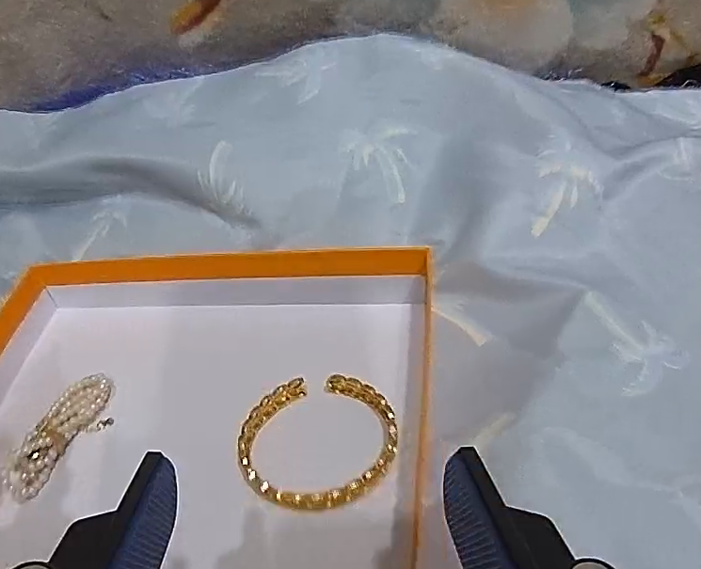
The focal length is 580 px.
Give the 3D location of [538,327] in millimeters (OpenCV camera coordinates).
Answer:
(77, 17, 229)

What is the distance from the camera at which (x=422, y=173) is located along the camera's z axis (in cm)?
29.2

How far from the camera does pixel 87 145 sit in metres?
0.329

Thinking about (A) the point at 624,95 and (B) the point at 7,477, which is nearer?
(B) the point at 7,477

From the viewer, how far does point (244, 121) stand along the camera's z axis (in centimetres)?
32.0

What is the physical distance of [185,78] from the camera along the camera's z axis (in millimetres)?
355

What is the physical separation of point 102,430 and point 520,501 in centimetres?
17.2

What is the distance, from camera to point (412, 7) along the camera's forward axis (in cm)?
32.8

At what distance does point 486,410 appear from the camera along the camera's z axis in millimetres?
210

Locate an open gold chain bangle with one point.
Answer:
(317, 447)

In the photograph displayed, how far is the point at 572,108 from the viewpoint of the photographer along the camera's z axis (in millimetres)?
289

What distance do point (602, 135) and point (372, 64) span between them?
0.135 meters

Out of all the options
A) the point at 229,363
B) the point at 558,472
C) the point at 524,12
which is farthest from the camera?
the point at 524,12

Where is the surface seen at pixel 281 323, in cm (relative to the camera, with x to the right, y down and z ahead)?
(-3.1, 1.7, 26.4)

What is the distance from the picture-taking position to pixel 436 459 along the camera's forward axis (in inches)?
7.83

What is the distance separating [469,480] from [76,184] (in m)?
0.313

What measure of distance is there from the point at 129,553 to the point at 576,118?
28.4cm

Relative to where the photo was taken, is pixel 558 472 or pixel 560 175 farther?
pixel 560 175
